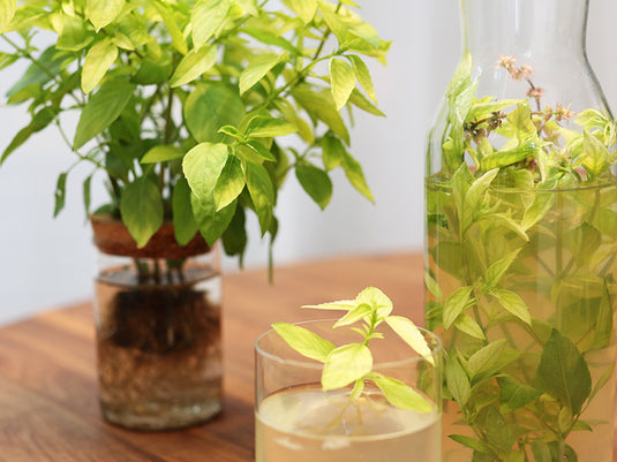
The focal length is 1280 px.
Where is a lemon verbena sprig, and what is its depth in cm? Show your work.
Position in the image: (360, 353)
Edges: (272, 324), (433, 407)
Size in the image = sqrt((433 - 272)^2 + (407 - 324)^2) = 181 px
Real size ≈ 7.8 cm
Depth = focal length * real size / size in the image = 1280 * 7.8 / 181 = 55.2 cm
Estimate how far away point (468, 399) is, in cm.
60.6
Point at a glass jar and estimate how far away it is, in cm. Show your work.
Position in the image: (156, 328)
Edges: (151, 239), (167, 428)
Size in the image = sqrt((167 - 151)^2 + (428 - 239)^2) = 190 px
Real size ≈ 11.1 cm
Depth = focal length * real size / size in the image = 1280 * 11.1 / 190 = 74.8 cm
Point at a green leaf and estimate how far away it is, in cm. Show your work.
Position in the image: (564, 372)
Edges: (551, 333), (578, 413)
Size in the image = sqrt((578 - 551)^2 + (413 - 333)^2) = 84 px
Real size ≈ 3.9 cm
Depth = focal length * real size / size in the image = 1280 * 3.9 / 84 = 59.4 cm
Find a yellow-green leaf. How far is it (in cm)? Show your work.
Position in the image: (142, 209)
Edges: (141, 178), (143, 245)
Size in the image = sqrt((143 - 141)^2 + (245 - 178)^2) = 67 px
Real size ≈ 3.7 cm
Depth = focal length * real size / size in the image = 1280 * 3.7 / 67 = 70.7 cm
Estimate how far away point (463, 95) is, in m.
0.604
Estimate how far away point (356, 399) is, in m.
0.552
